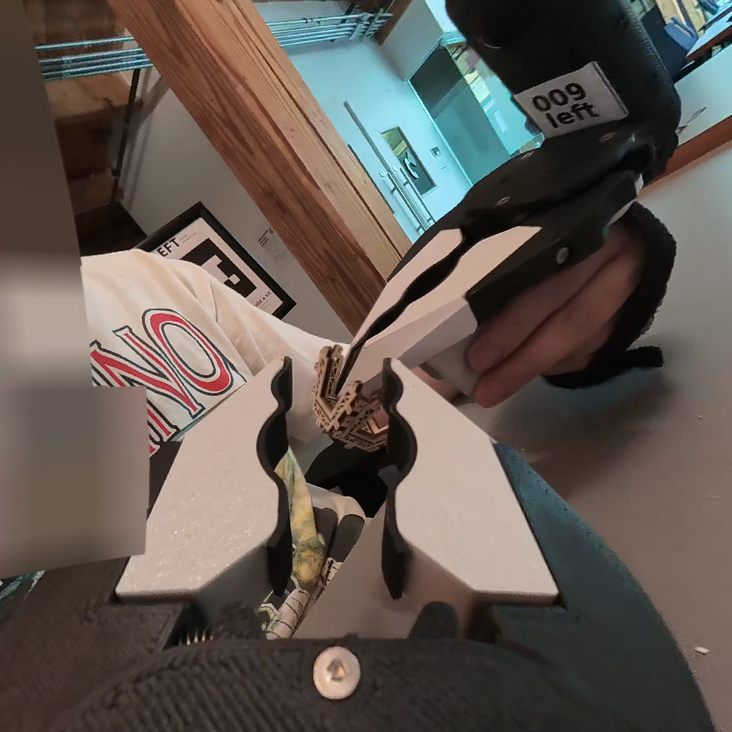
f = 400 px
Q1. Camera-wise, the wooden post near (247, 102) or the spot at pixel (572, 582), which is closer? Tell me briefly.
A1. the spot at pixel (572, 582)

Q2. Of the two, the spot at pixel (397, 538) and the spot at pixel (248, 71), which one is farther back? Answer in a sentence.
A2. The farther one is the spot at pixel (248, 71).

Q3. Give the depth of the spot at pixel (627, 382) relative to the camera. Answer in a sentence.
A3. I'd say 9.1 inches.

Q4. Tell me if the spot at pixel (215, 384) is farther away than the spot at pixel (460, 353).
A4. Yes

